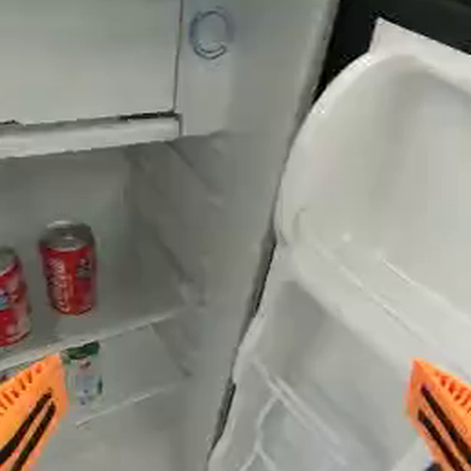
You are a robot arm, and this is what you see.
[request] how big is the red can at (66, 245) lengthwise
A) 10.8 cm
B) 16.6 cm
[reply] A
